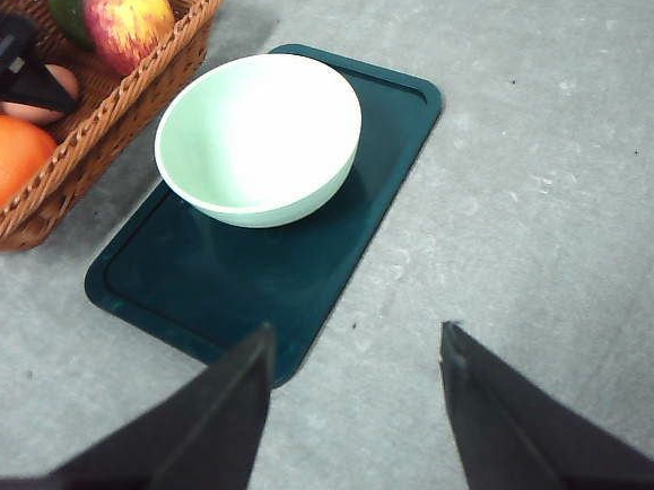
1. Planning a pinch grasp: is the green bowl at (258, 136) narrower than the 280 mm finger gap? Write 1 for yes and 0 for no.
1
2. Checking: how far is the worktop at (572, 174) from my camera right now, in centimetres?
Approximately 36.3 cm.
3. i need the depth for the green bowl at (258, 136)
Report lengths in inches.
Approximately 15.0 in.
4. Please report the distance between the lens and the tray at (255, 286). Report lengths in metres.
Approximately 0.336 m.
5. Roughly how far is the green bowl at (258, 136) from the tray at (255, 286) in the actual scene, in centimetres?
Approximately 11.6 cm.
